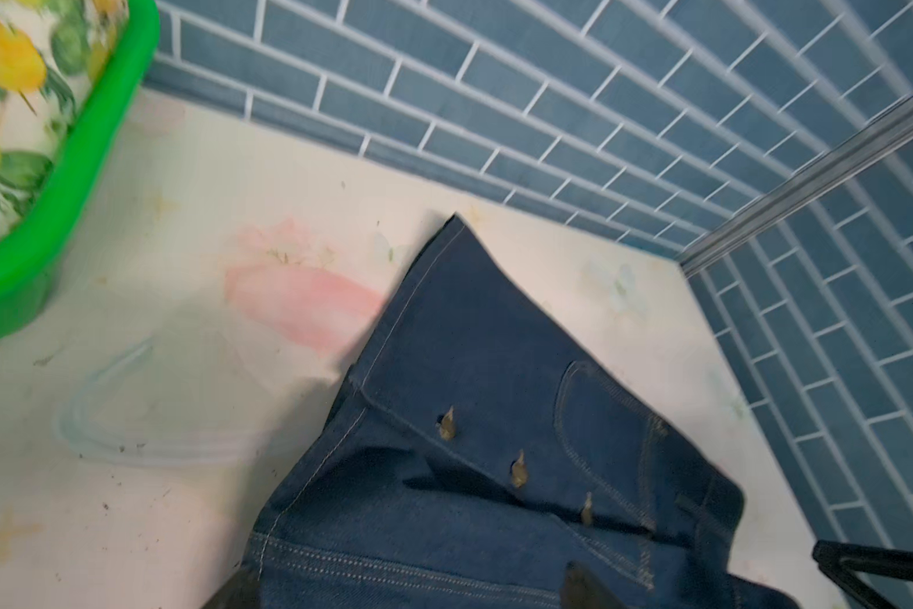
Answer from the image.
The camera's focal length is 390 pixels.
what's the forward distance to the denim from the fingertips along the approach axis
I need it in cm. Roughly is fine.
9 cm.

